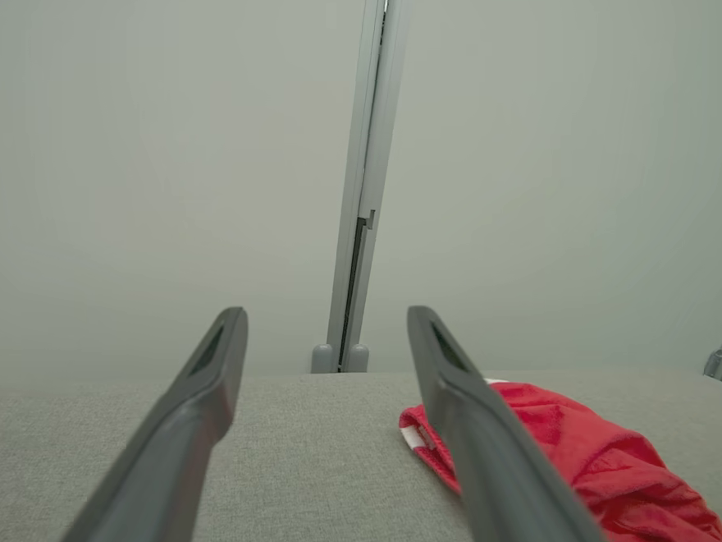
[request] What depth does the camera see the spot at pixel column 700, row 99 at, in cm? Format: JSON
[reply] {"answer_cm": 82.8}
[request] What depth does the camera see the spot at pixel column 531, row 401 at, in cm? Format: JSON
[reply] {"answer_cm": 32.9}
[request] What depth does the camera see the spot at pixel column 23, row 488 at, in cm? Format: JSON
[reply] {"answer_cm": 23.6}
